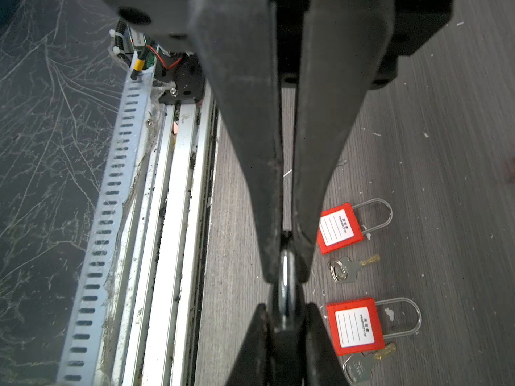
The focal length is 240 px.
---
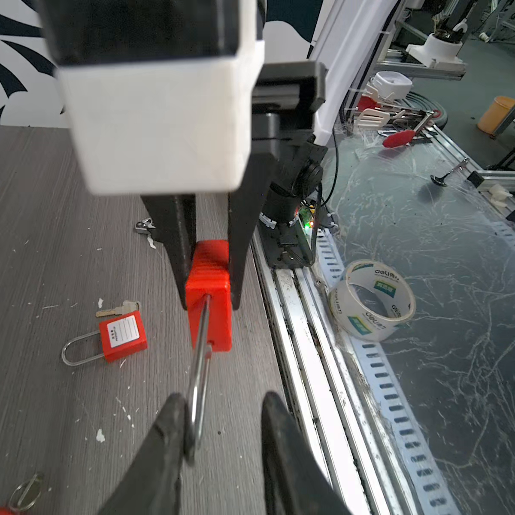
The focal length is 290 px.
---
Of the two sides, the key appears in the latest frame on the left.
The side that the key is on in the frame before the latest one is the right.
